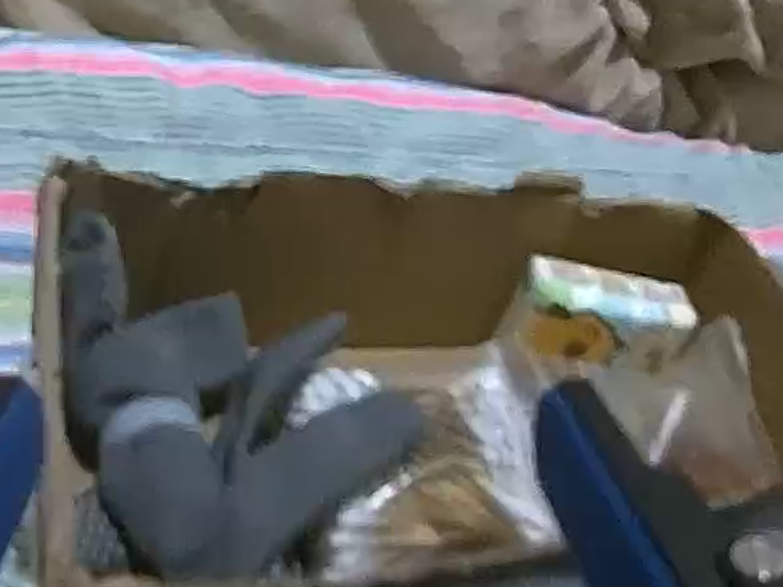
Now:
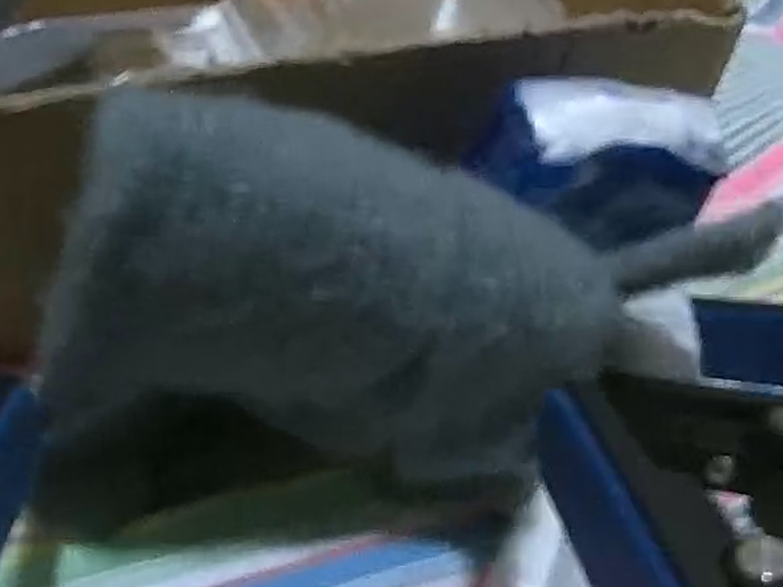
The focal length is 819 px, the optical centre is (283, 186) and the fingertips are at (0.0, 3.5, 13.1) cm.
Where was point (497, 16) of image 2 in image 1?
[712, 429]
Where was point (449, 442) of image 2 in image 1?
out of view
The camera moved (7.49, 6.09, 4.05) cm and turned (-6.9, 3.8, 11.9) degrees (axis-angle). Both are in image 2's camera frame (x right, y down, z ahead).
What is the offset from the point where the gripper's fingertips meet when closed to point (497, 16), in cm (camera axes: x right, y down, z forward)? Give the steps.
In image 1: (712, 429)
Lens distortion: too large to triangulate
Depth ≈ 20.4 cm
Right of the camera ≈ 5.6 cm
Down from the camera ≈ -4.4 cm
Offset = (right, down, depth) − fingertips = (5.6, -4.4, 20.4) − (0.0, 3.5, 13.1) = (5.6, -7.9, 7.3) cm
Between the fingers? no
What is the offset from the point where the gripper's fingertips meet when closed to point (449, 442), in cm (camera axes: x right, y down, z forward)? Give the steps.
In image 1: out of view, so can't triangulate
Depth ≈ 13.0 cm
Right of the camera ≈ 2.8 cm
Down from the camera ≈ 4.3 cm
Offset = (right, down, depth) − fingertips = (2.8, 4.3, 13.0) − (0.0, 3.5, 13.1) = (2.8, 0.8, -0.1) cm
Between the fingers? maybe
